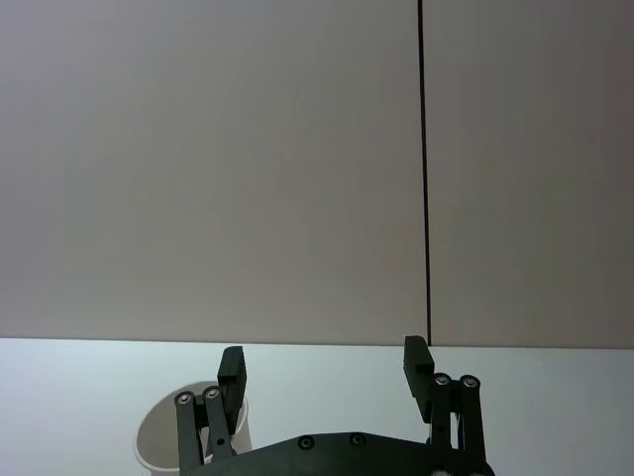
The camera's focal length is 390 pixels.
[request] Which is further into the scene, the pen holder at [156, 442] or pixel [60, 45]?
[reply] pixel [60, 45]
[request] Which is further into the scene, pixel [436, 41] or pixel [301, 398]?
[reply] pixel [301, 398]
[request] Which is further into the scene, pixel [567, 146] or pixel [86, 197]?
[reply] pixel [86, 197]
[request] Which is further into the scene, pixel [228, 208] or pixel [229, 94]?
[reply] pixel [228, 208]
[request] Give an estimate of the distance between the pen holder at [156, 442] and pixel [86, 197].
[reply] ~0.35 m
[request] Taking depth into account, what's the distance between pixel [60, 45] and pixel [567, 146]?
[reply] ~0.56 m
